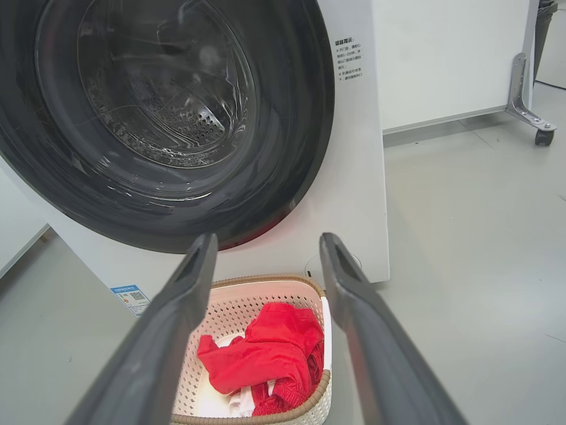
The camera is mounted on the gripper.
### From the camera, how far is the spot at [537, 261] in centimeters?
55.1 cm

### Find the depth of the spot at [96, 353]. In centimeters, please.
70.4 cm

### Depth to the spot at [559, 297], please. In centimeters, please.
47.5 cm

### the depth at the spot at [308, 42] in centimeters?
35.7 cm

### From the spot at [68, 18], how far is the spot at [537, 261] in centimeters?
85.7 cm

